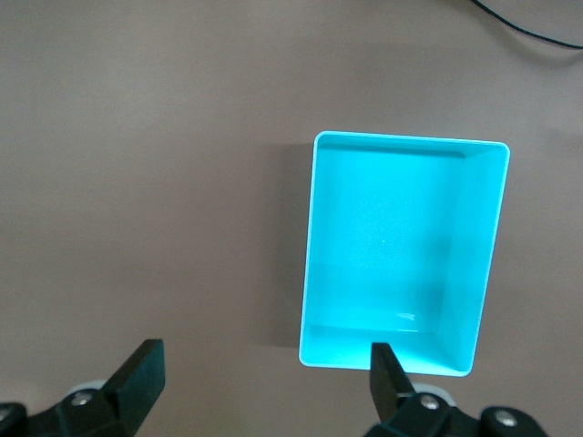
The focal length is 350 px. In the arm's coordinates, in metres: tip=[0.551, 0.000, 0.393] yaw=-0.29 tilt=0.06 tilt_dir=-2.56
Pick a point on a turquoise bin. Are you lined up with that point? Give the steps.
Turquoise bin: at (473, 255)
Spot straight below the gripper: (294, 216)
Gap right in the image ≈ 0.254 m
Gap up in the image ≈ -0.048 m
Image right, in the arm's axes = (cos(yaw), sin(yaw)) = (cos(-0.29), sin(-0.29)) = (0.958, -0.286)
Image up, in the arm's axes = (-sin(yaw), cos(yaw)) = (0.286, 0.958)
Move = gap right × image right + gap up × image up = 0.254 × (0.958, -0.286) + (-0.048) × (0.286, 0.958) = (0.230, -0.119) m
Target = tip + move = (0.551, 0.000) + (0.230, -0.119) = (0.781, -0.119) m
Length of the move = √(0.230² + (-0.119)²) = 0.259 m
Lined up (within 0.02 m)? 0.259 ≥ 0.02, so no
